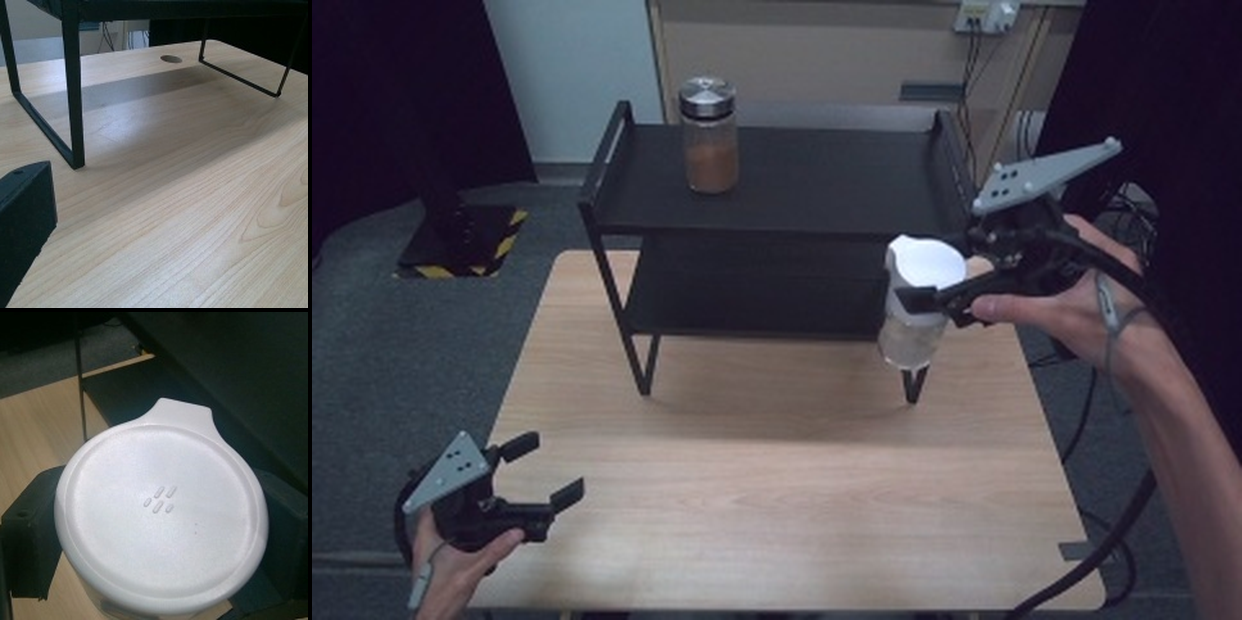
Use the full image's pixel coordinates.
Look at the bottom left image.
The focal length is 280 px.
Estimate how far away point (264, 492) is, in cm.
8.3
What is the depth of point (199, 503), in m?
0.080
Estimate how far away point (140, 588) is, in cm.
6.7
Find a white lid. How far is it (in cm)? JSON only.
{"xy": [161, 515], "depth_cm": 7.9}
